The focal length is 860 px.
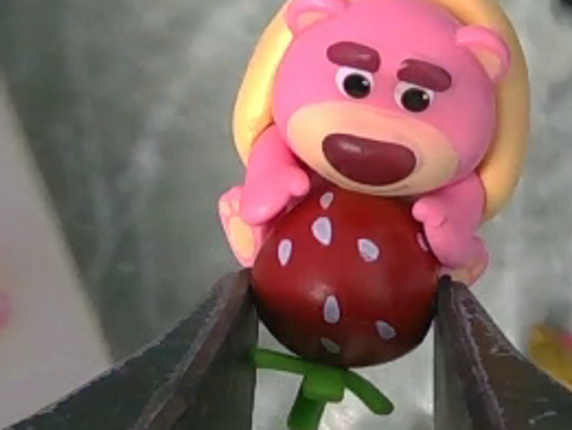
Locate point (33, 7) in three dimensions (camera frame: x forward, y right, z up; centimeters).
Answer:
(43.4, -12.3, 10.2)

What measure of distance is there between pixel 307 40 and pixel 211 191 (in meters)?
0.28

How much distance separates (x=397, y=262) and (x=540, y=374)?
44 mm

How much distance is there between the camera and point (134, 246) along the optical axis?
0.44m

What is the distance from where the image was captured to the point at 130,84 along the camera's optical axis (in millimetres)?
427

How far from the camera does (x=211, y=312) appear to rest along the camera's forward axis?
0.12 metres

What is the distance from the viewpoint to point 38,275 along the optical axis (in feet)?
1.25

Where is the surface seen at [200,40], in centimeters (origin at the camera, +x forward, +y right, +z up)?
(41.6, -4.0, 8.4)

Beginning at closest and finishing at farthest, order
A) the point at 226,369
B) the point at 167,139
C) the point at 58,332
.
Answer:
the point at 226,369 → the point at 58,332 → the point at 167,139

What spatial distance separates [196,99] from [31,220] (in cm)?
9.6

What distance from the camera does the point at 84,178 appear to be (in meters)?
0.44

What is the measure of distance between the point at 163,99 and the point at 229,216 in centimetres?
28.1

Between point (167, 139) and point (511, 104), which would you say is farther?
point (167, 139)

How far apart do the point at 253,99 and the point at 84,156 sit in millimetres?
297

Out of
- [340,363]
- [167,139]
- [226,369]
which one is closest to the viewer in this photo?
[226,369]

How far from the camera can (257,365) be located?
0.13 meters

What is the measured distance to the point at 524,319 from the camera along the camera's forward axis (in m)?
0.39

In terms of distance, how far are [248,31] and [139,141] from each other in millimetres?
76

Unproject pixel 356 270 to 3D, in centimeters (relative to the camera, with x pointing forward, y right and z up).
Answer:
(13.6, 1.1, -0.9)

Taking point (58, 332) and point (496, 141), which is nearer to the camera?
point (496, 141)

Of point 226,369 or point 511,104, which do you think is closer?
point 226,369

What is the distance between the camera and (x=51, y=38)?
1.423ft

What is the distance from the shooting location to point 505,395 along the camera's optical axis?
3.53 inches
